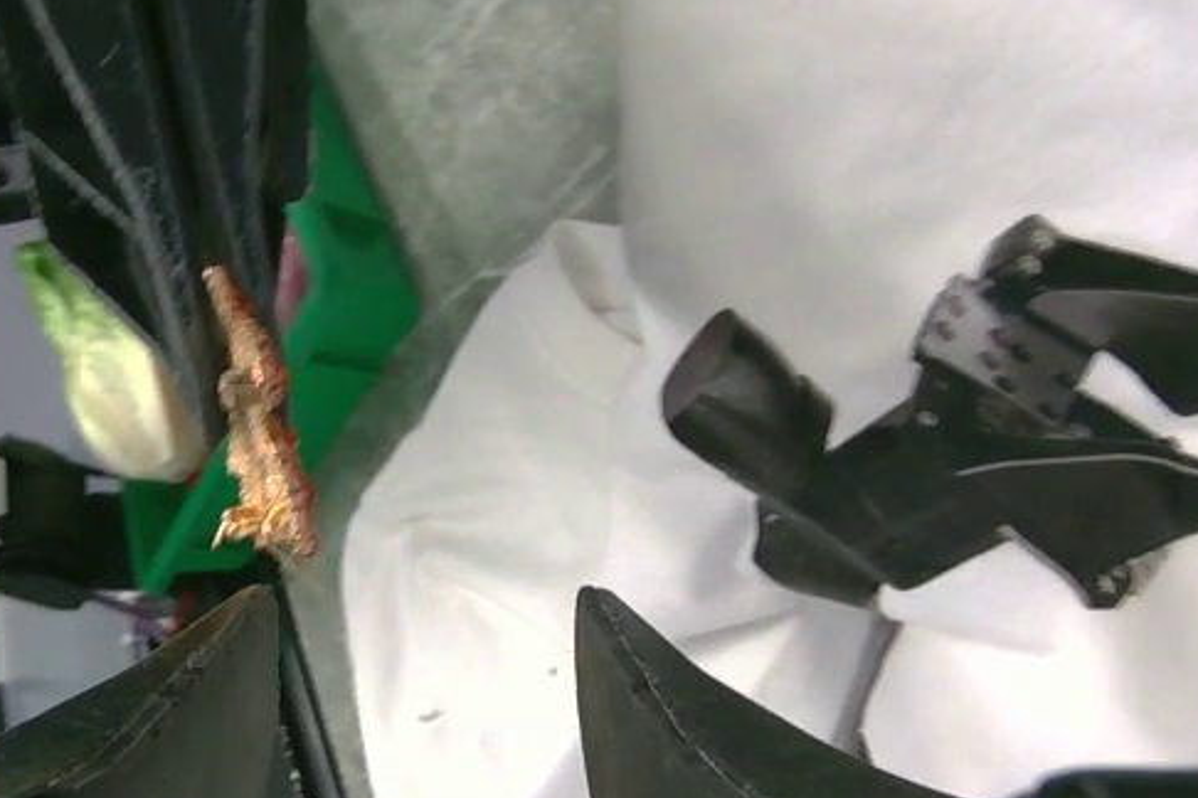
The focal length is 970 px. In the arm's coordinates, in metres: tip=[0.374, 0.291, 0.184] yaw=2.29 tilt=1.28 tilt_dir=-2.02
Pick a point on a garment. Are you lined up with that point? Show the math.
Garment: at (859, 97)
Spot straight below the gripper: (914, 640)
Error right in the image ≈ 0.044 m (measured parallel to the ground, though from here the point appears left of the landing spot)
Error up in the image ≈ 0.089 m
Image right, in the arm's axes = (cos(yaw), sin(yaw)) = (cos(2.29), sin(2.29)) = (-0.659, 0.752)
Image up, in the arm's axes = (-sin(yaw), cos(yaw)) = (-0.752, -0.659)
Move = error right × image right + error up × image up = 0.044 × (-0.659, 0.752) + 0.089 × (-0.752, -0.659) = (-0.096, -0.026) m
New position = tip + move = (0.374, 0.291) + (-0.096, -0.026) = (0.278, 0.265) m
Length of the move = √((-0.096)² + (-0.026)²) = 0.099 m
Lined up (within 0.02 m)? 0.099 ≥ 0.02, so no
